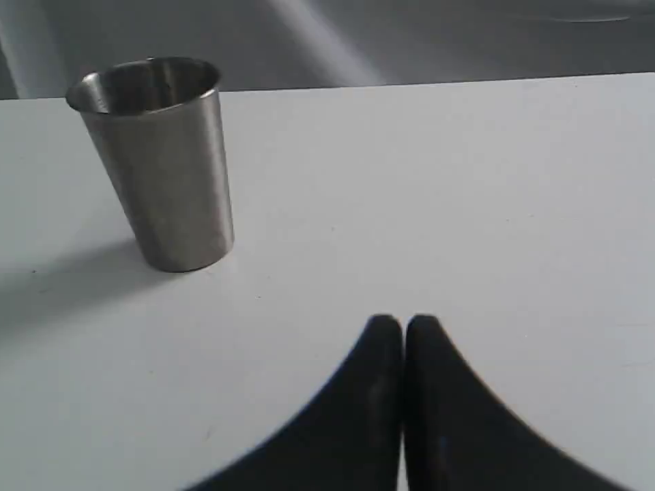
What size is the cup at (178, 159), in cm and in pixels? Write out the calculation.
True span ≈ 14.1 cm
Edges: (130, 62), (226, 254)
Span in the image = √((226 − 130)² + (254 − 62)²) = 215 px
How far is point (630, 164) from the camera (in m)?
0.54
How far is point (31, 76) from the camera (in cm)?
125.8
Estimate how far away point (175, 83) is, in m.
0.41
